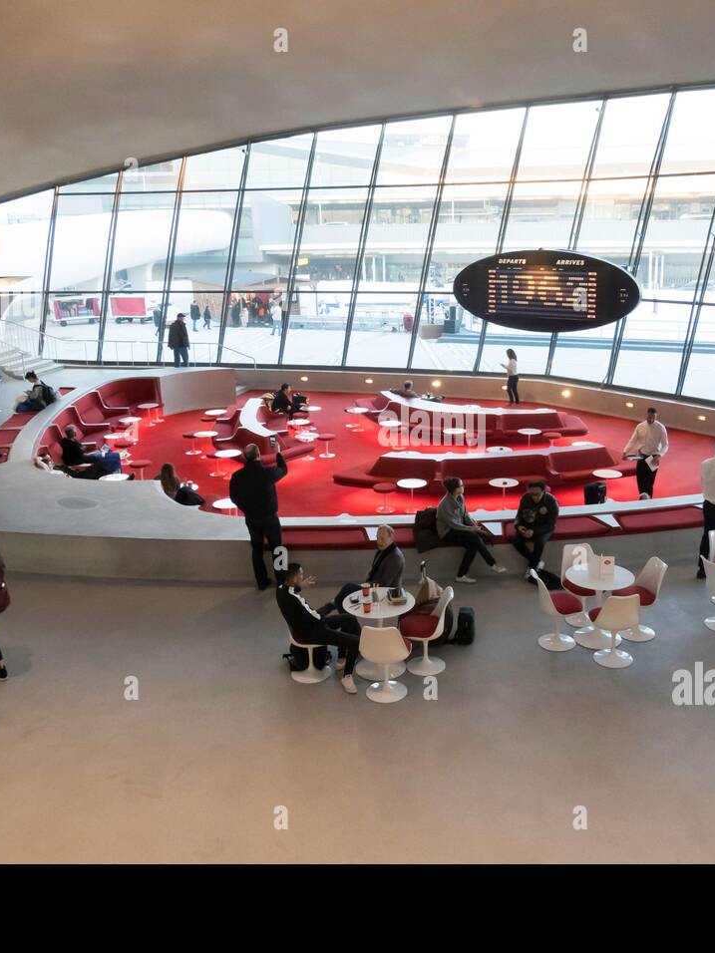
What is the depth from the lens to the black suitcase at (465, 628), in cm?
728.5
